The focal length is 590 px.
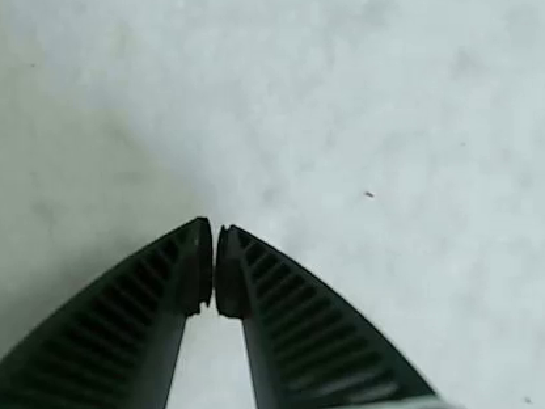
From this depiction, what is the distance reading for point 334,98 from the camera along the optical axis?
0.177 metres

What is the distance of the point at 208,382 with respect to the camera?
0.563 ft

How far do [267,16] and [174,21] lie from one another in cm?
2.7

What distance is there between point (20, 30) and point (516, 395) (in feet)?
0.609

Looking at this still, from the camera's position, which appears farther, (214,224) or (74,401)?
(214,224)

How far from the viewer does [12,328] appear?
0.517 feet

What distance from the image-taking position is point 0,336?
157mm

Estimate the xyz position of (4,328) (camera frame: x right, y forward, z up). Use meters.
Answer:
(-0.071, 0.157, -0.033)

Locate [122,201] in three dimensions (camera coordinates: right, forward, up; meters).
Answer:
(-0.042, 0.163, 0.001)

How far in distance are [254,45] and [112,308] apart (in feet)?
0.311

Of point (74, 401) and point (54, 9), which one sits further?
point (54, 9)

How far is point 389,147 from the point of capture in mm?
183

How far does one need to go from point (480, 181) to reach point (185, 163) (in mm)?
94

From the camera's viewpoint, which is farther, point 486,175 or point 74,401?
point 486,175

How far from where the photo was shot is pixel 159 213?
0.166 metres

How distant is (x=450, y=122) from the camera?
187 mm

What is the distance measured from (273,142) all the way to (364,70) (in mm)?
37

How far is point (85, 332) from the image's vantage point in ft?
0.327

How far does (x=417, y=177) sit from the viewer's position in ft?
0.609

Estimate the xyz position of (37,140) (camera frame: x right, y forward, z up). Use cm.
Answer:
(-6.4, 15.7, 1.7)

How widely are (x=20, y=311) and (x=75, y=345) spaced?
0.070m
